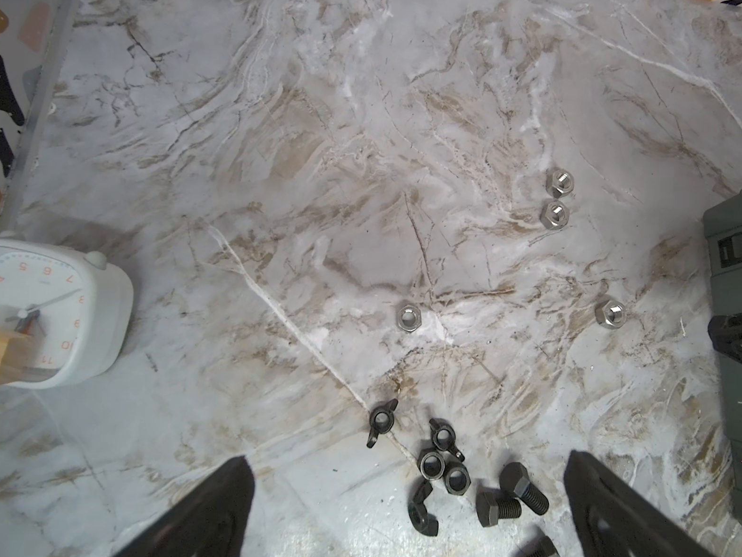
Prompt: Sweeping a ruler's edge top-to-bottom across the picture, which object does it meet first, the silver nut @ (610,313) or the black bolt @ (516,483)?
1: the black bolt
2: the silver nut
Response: 2: the silver nut

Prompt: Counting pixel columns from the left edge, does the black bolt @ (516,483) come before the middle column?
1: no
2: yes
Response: 1: no

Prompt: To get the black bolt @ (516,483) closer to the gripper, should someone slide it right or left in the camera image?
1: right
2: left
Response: 2: left

